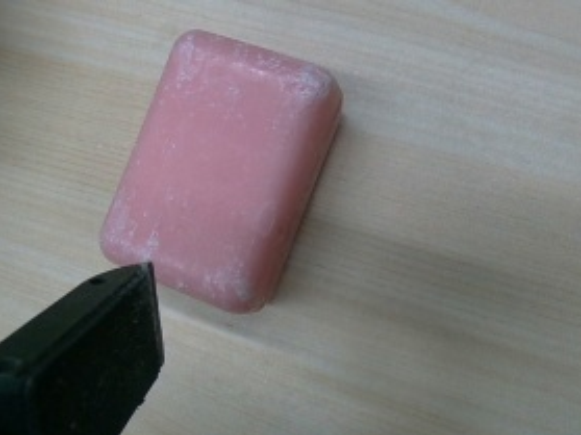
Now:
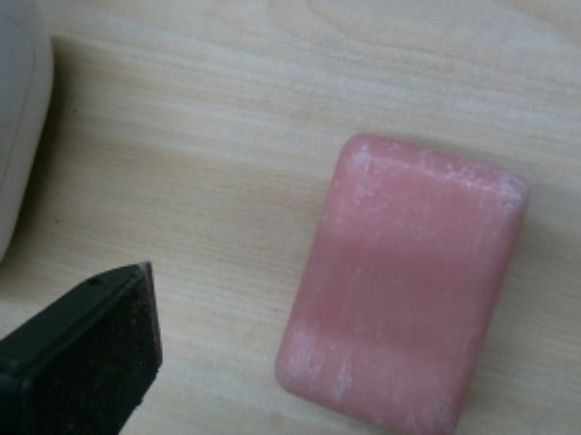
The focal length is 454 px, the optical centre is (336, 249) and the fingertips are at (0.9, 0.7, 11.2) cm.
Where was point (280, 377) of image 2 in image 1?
[101, 244]
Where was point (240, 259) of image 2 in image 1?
[103, 157]
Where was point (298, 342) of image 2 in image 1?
[117, 210]
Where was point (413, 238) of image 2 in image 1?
[222, 117]
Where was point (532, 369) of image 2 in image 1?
[351, 266]
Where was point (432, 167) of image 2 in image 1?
[244, 56]
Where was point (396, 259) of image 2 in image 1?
[206, 137]
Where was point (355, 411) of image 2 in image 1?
[160, 274]
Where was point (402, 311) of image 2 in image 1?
[208, 182]
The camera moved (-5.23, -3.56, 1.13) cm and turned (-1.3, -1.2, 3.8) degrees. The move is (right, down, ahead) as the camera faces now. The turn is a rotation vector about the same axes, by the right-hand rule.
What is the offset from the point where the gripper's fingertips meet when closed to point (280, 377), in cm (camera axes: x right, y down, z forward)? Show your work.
Same point in image 1: (101, 244)
Lens distortion: small
Corrected for the turn = (101, 244) rotated by (1.3, 1.2, -3.8) degrees = (113, 249)
Shift in x = 113 - 280 = -167 px
Pixels from centre = 113 - 336 = -223 px
Depth = (focal length * move right - pixels from centre * move ahead) / shift = (454 * (-5.23) - (-223) * 1.13) / (-167) = (-2374.42 - (-251.99)) / (-167) = -2122.43 / (-167) = 12.7 cm
Right of the camera = (x - centre x) * depth / focal length = (280 - 336) * 12.7 / 454 = -1.6 cm
Down from the camera = (y - centre y) * depth / focal length = (377 - 249) * 12.7 / 454 = 3.6 cm
Offset = (right, down, depth) - fingertips = (-1.6, 3.6, 12.7) - (0.9, 0.7, 11.2) = (-2.5, 2.9, 1.5) cm
Is that point where the fingertips would close? no
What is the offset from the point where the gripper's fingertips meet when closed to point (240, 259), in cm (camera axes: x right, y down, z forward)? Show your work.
Same point in image 1: (103, 157)
Lens distortion: small
Corrected for the turn = (103, 157) rotated by (1.3, 1.2, -3.8) degrees = (108, 163)
Shift in x = 108 - 240 = -132 px
Pixels from centre = 108 - 336 = -228 px
Depth = (focal length * move right - pixels from centre * move ahead) / shift = (454 * (-5.23) - (-228) * 1.13) / (-132) = (-2374.42 - (-257.64)) / (-132) = -2116.78 / (-132) = 16.0 cm
Right of the camera = (x - centre x) * depth / focal length = (240 - 336) * 16.0 / 454 = -3.4 cm
Down from the camera = (y - centre y) * depth / focal length = (259 - 249) * 16.0 / 454 = 0.4 cm
Offset = (right, down, depth) - fingertips = (-3.4, 0.4, 16.0) - (0.9, 0.7, 11.2) = (-4.3, -0.3, 4.8) cm
Is that point where the fingertips would close? no
